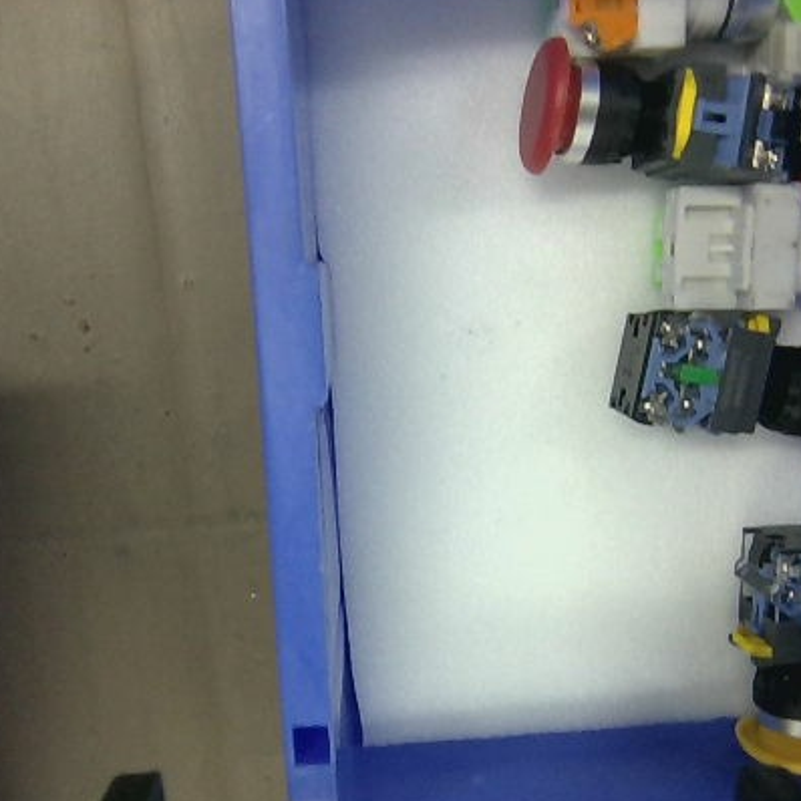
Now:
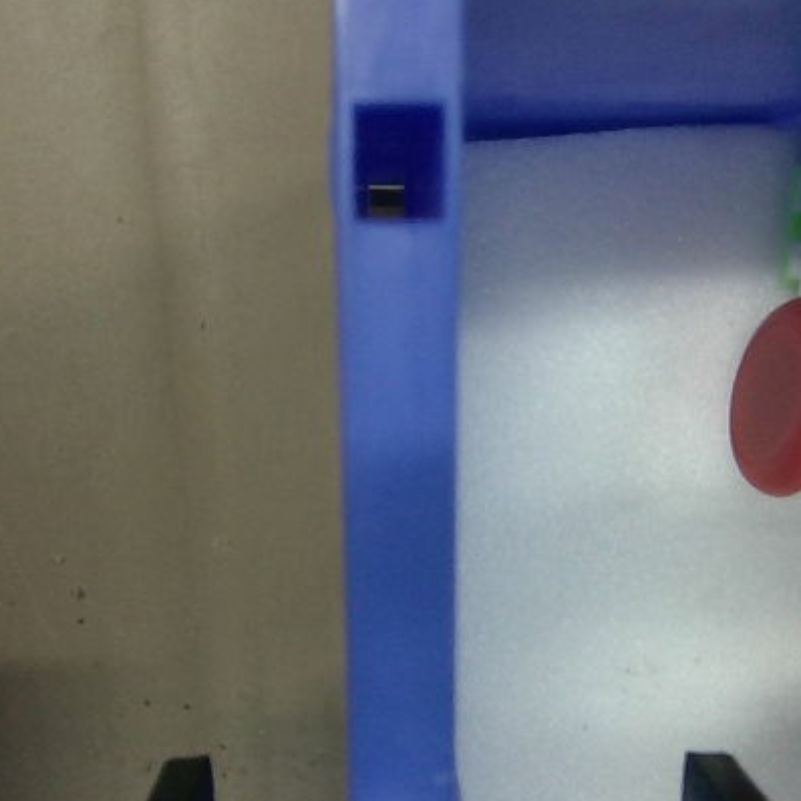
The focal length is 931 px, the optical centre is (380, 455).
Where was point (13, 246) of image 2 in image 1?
[29, 68]
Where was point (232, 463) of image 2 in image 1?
[190, 222]
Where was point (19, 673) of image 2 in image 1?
[43, 394]
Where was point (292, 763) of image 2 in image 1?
[246, 456]
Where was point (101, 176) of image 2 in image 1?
[89, 15]
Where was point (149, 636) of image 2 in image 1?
[137, 360]
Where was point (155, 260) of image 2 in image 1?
[129, 74]
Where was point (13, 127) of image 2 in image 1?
out of view
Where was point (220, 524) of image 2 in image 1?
[184, 268]
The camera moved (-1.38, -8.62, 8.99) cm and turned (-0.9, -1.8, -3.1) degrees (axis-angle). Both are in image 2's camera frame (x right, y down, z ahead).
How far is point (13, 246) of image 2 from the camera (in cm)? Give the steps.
In image 1: (29, 68)
Lens distortion: small
Corrected for the turn = (29, 68) rotated by (0.9, 1.8, 3.1) degrees = (81, 37)
Shift in y = 37 - 246 = -209 px
Pixels from centre = 37 - 455 = -418 px
Depth = (focal length * move down - pixels from centre * move ahead) / shift = (931 * (-8.62) - (-418) * 8.99) / (-209) = (-8025.22 - (-3757.82)) / (-209) = -4267.4 / (-209) = 20.4 cm
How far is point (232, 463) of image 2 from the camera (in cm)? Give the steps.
In image 1: (190, 222)
Lens distortion: small
Corrected for the turn = (190, 222) rotated by (0.9, 1.8, 3.1) degrees = (233, 199)
Shift in y = 199 - 463 = -264 px
Pixels from centre = 199 - 455 = -256 px
Depth = (focal length * move down - pixels from centre * move ahead) / shift = (931 * (-8.62) - (-256) * 8.99) / (-264) = (-8025.22 - (-2301.44)) / (-264) = -5723.78 / (-264) = 21.7 cm
